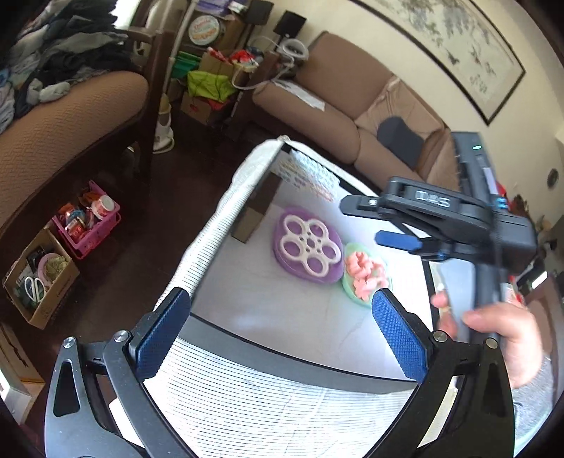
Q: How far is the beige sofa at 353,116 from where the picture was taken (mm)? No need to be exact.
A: 1314 millimeters.
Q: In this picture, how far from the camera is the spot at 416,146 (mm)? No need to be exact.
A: 1242 millimeters.
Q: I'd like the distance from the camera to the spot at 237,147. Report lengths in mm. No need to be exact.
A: 1214 millimeters.
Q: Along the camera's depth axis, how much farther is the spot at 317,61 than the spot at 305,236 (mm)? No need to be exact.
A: 819 millimeters.
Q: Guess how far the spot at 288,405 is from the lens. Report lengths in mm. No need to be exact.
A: 201 millimeters.
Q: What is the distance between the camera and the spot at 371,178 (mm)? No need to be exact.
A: 1075 millimeters.
